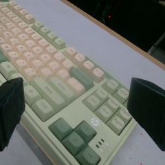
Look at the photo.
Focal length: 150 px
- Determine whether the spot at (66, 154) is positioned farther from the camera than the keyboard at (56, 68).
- No
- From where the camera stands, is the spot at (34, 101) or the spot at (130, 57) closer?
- The spot at (34, 101)
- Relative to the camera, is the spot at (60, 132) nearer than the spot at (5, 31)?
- Yes
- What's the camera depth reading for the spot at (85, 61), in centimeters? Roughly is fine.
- ~24cm
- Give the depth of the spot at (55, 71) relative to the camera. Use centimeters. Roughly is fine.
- ~21cm
